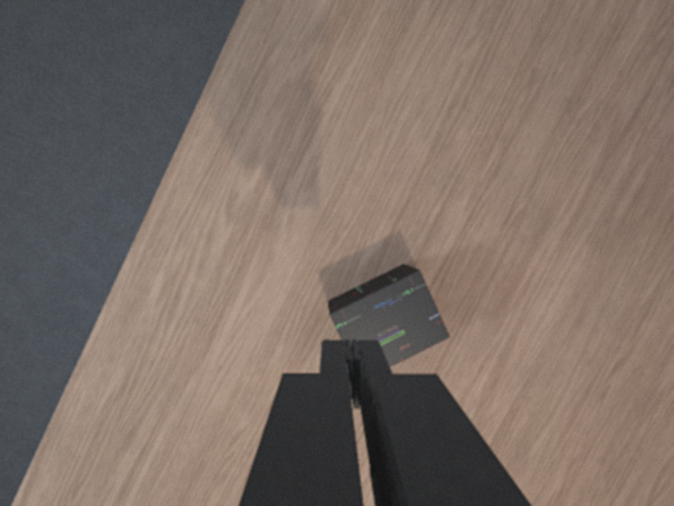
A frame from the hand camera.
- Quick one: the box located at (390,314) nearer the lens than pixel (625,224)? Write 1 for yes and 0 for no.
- 1
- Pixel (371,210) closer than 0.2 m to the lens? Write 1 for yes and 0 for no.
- 0
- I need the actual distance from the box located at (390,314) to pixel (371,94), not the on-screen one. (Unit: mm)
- 188 mm
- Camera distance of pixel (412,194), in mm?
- 255 mm
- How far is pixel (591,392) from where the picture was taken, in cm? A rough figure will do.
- 28 cm
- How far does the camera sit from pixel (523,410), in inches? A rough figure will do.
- 11 in
